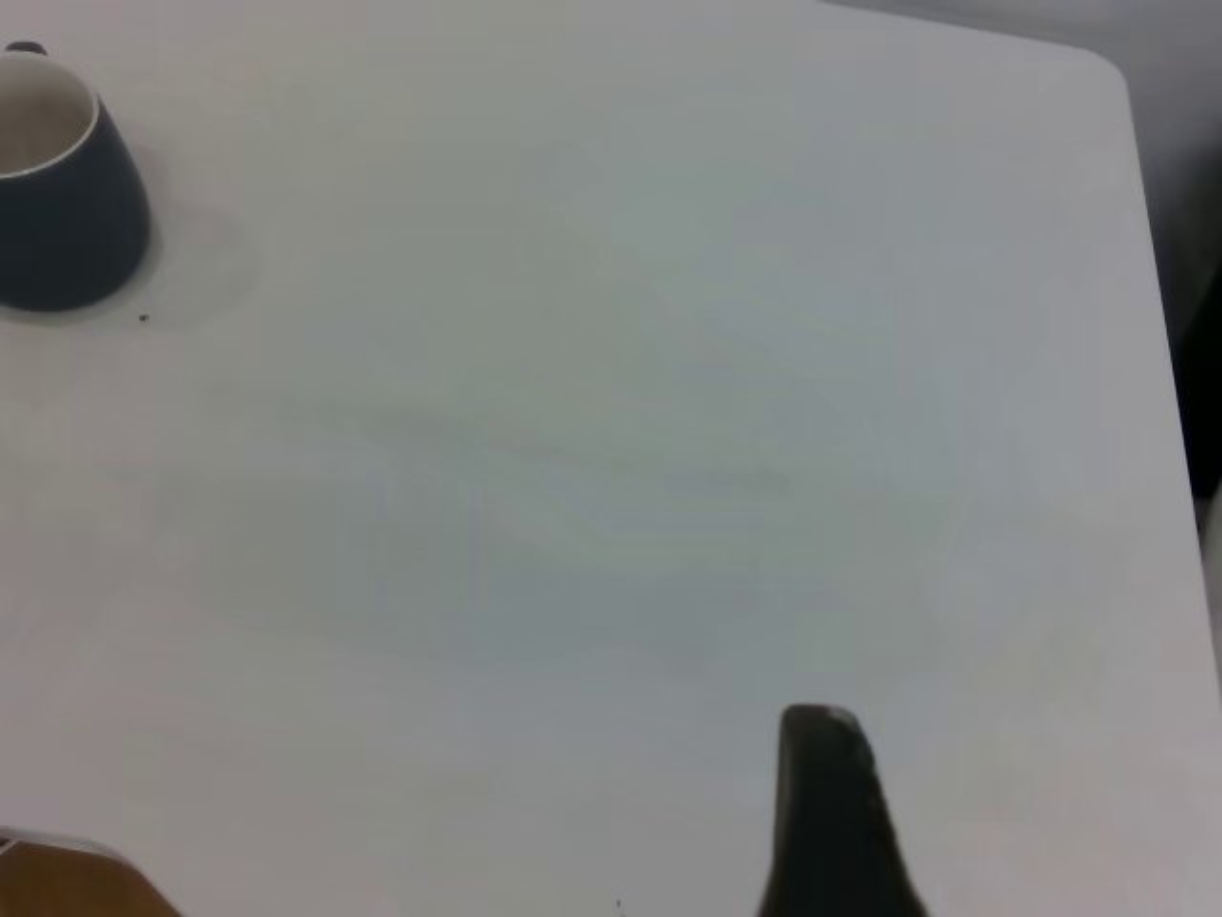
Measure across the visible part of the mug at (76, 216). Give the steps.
Physical size ≈ 10.4 cm
Edges: (76, 75), (76, 308)
Apparent size = 308 - 75 = 233 px
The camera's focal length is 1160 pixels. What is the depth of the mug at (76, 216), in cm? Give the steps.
Distance = focal length * physical size / apparent size = 1160 * 10.4 / 233 = 51.8 cm
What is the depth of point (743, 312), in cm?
58.4
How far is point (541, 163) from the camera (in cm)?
61.8
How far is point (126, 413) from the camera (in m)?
0.523
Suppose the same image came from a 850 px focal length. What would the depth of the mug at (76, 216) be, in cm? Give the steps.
Distance = focal length * physical size / apparent size = 850 * 10.4 / 233 = 37.9 cm
